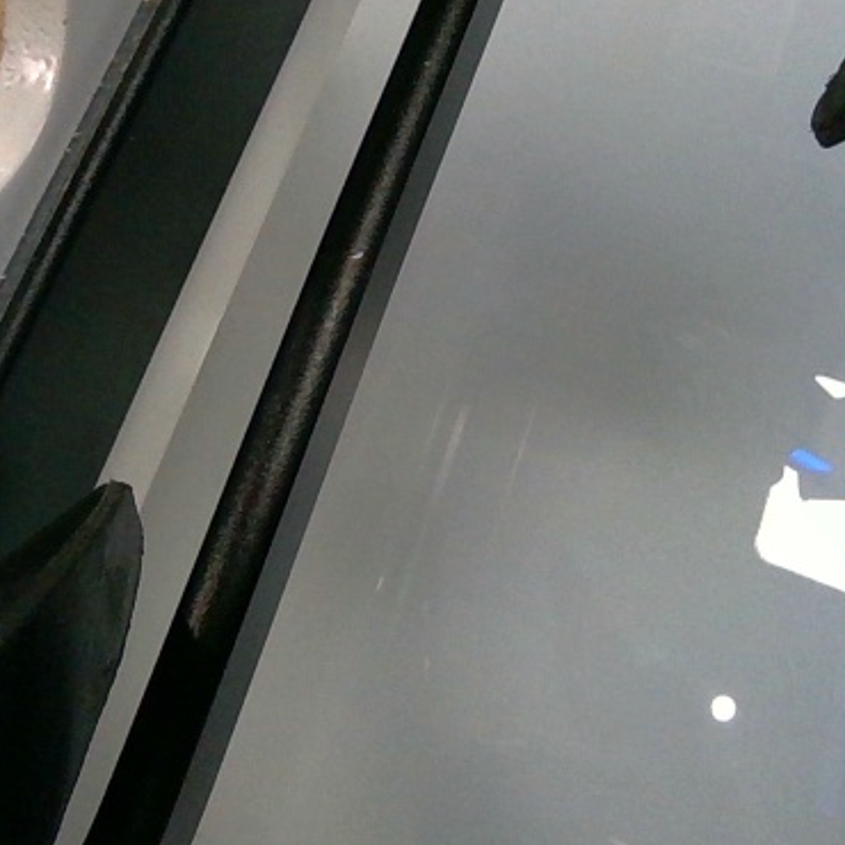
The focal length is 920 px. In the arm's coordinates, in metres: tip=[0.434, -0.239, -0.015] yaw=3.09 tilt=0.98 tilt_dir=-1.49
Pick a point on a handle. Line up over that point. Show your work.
Handle: at (341, 300)
Going straight down, the gripper lands at: (542, 665)
Gap right in the image ≈ -0.013 m
Gap up in the image ≈ 0.019 m
Image right, in the arm's axes = (cos(yaw), sin(yaw)) = (cos(3.09), sin(3.09)) = (-0.999, 0.052)
Image up, in the arm's axes = (-sin(yaw), cos(yaw)) = (-0.052, -0.999)
Move = gap right · image right + gap up · image up = -0.013 · (-0.999, 0.052) + 0.019 · (-0.052, -0.999) = (0.012, -0.020) m
Goal = tip + move = (0.434, -0.239) + (0.012, -0.020) = (0.446, -0.259) m
Distance to move = √(0.012² + (-0.020)²) = 0.023 m
Lined up before moving (within 0.02 m)? 0.023 ≥ 0.02, so no
